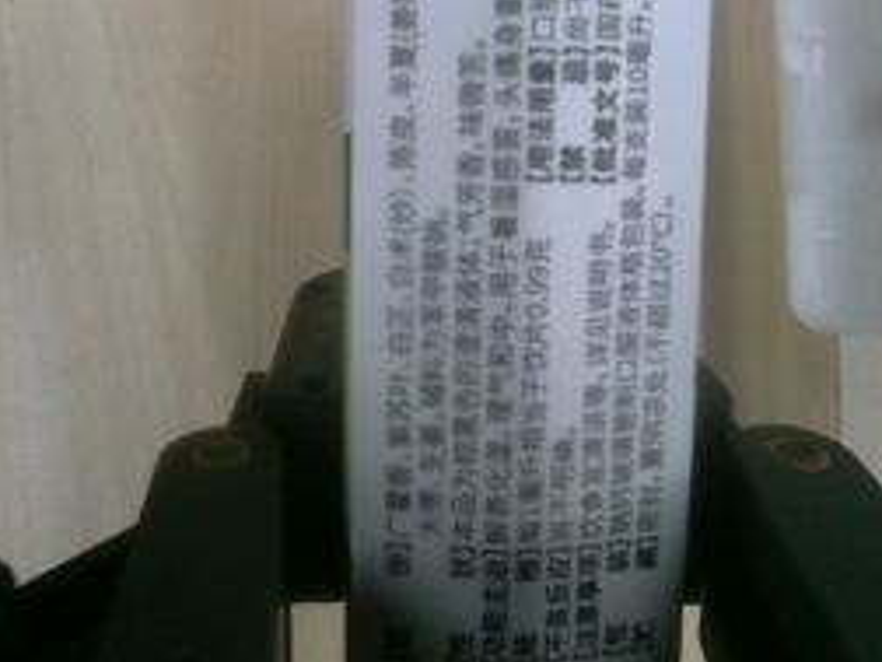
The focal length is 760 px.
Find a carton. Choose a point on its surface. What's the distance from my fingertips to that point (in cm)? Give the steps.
Where the fingertips would meet: pixel (450, 320), depth ≈ 11.2 cm
Carton: pixel (526, 257), depth ≈ 6.6 cm
Ahead = object depth - fingertip depth = 6.6 - 11.2 = -4.6 cm
Right of the fingertips ≈ 0.3 cm
Down from the fingertips ≈ -0.8 cm
Distance = sqrt(ahead^2 + right^2 + down^2) = sqrt((-4.6)^2 + 0.3^2 + (-0.8)^2) = 4.7 cm
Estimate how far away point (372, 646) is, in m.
0.07
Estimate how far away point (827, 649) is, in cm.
5.3
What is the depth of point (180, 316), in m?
0.19
